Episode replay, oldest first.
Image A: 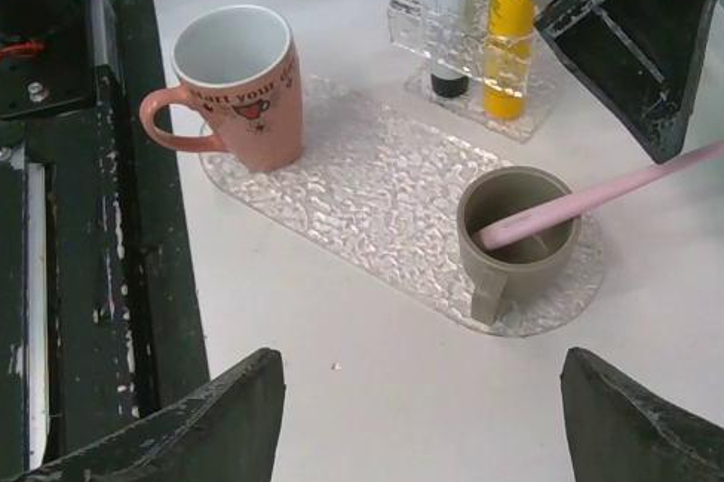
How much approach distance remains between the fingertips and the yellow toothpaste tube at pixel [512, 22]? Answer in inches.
10.7
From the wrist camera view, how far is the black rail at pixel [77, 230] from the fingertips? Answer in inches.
13.8
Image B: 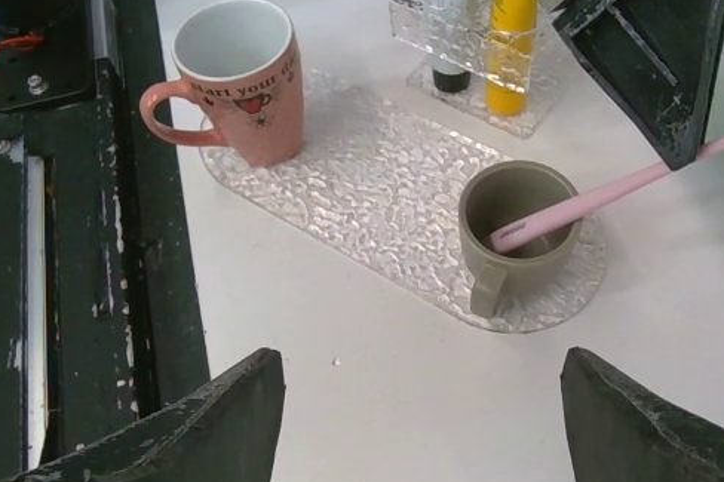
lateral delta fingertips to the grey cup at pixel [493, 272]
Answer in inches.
1.4 to the right
